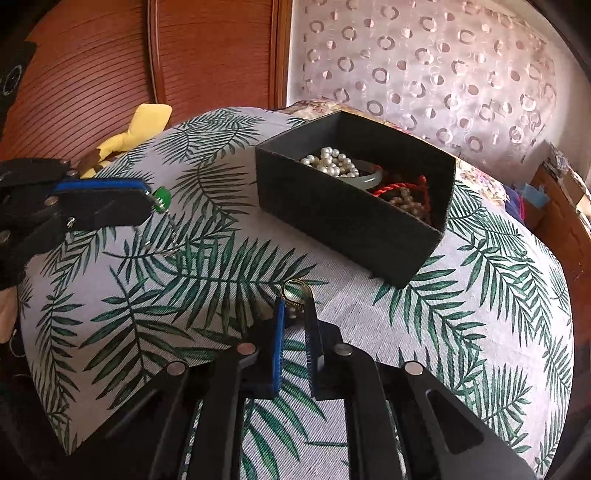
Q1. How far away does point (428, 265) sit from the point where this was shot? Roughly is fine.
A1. 151 mm

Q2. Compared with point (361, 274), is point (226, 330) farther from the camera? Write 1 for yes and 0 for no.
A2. 0

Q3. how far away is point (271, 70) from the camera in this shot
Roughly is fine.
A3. 982 mm

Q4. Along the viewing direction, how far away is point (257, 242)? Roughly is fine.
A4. 161 mm

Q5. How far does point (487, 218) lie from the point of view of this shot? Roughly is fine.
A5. 197 mm

